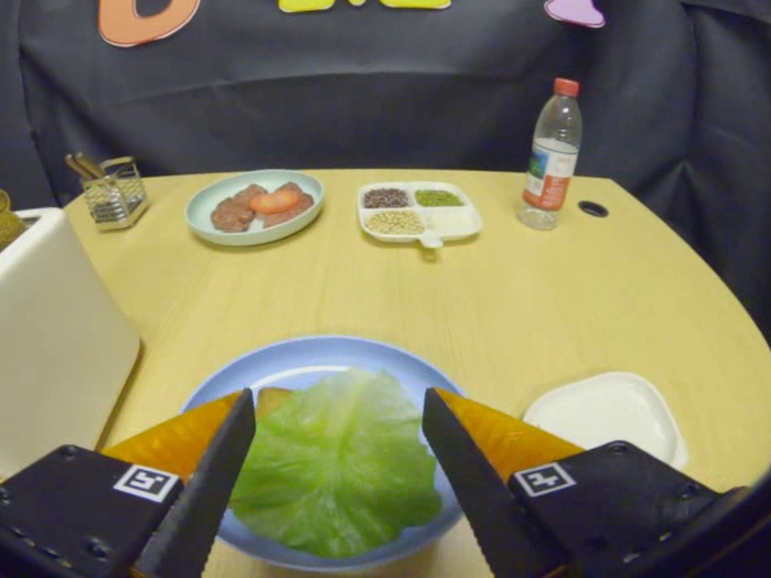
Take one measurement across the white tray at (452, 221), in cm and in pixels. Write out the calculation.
Actual size ≈ 16.7 cm
Edge pixels: (357, 215), (479, 215)
Apparent size = 479 − 357 = 122 px
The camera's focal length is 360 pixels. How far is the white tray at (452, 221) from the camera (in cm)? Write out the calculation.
Distance from the camera = focal length × actual size / apparent size = 360 × 16.7 / 122 = 49.3 cm
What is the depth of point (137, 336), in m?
0.272
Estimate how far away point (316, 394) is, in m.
0.230
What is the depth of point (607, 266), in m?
0.370
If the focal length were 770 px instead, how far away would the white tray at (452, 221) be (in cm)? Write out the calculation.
Distance from the camera = focal length × actual size / apparent size = 770 × 16.7 / 122 = 105.4 cm
